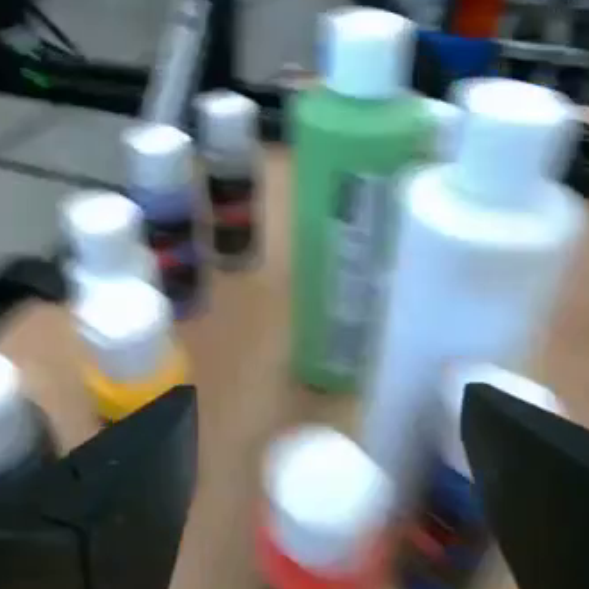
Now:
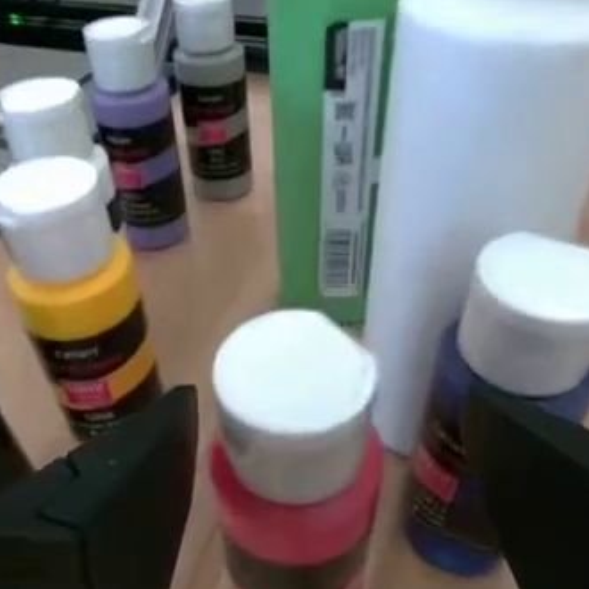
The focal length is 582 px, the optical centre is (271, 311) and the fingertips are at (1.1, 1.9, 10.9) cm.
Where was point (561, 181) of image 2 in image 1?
[517, 327]
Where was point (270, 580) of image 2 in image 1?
out of view
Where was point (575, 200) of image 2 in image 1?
[528, 336]
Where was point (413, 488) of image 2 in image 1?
[407, 546]
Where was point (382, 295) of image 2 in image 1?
[386, 391]
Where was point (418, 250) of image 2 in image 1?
[414, 365]
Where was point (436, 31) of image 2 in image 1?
[429, 226]
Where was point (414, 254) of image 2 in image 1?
[411, 368]
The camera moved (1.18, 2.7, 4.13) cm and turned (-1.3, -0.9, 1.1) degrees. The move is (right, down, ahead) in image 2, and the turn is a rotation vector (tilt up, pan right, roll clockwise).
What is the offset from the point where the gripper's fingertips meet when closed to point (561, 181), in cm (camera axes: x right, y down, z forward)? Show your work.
In image 1: (517, 327)
Lens distortion: small
With the camera's turn undone = (517, 327) rotated by (1.3, 0.9, -1.1) degrees = (528, 309)
Parallax in y = 309 - 181 = 128 px
Pixels from centre = 309 - 311 = -2 px
Depth = (focal length * move down - pixels from centre * move ahead) / parallax = (582 * 2.7 - (-2) * 4.13) / 128 = (1571.4 - (-8.26)) / 128 = 1579.66 / 128 = 12.3 cm
Right of the camera = (x - centre x) * depth / focal length = (561 - 271) * 12.3 / 582 = 6.1 cm
Down from the camera = (y - centre y) * depth / focal length = (181 - 311) * 12.3 / 582 = -2.7 cm
From the fingertips = (right, down, depth) - fingertips = (6.1, -2.7, 12.3) - (1.1, 1.9, 10.9) = (5.0, -4.6, 1.4) cm
Is that point where the fingertips would close? no
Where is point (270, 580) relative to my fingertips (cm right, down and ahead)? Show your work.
In image 1: out of view, so can't triangulate
Estimated depth: about 11.2 cm
Right of the camera = (x - centre x) * depth / focal length = (270 - 271) * 11.2 / 582 = 0.0 cm
Down from the camera = (y - centre y) * depth / focal length = (580 - 311) * 11.2 / 582 = 5.2 cm
From the fingertips = (right, down, depth) - fingertips = (0.0, 5.2, 11.2) - (1.1, 1.9, 10.9) = (-1.1, 3.3, 0.3) cm
Is that point where the fingertips would close? no
